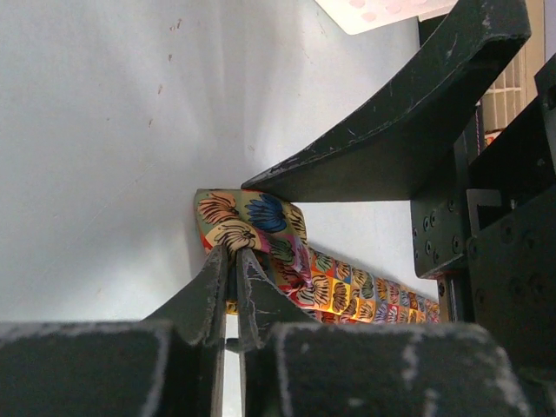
### How far forward, along the gripper's axis, is the fabric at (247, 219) from the tips of the jaws (cm)?
2

